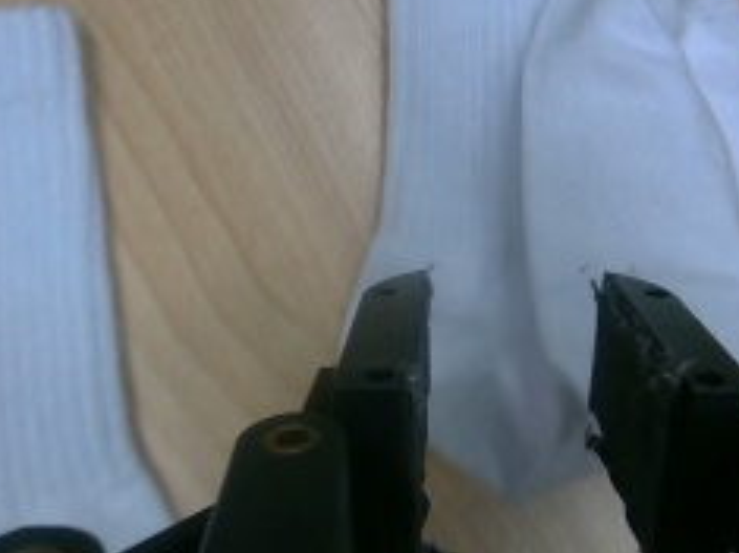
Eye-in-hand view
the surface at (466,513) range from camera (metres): 0.140
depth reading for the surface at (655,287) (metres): 0.092
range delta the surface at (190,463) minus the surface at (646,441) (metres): 0.060
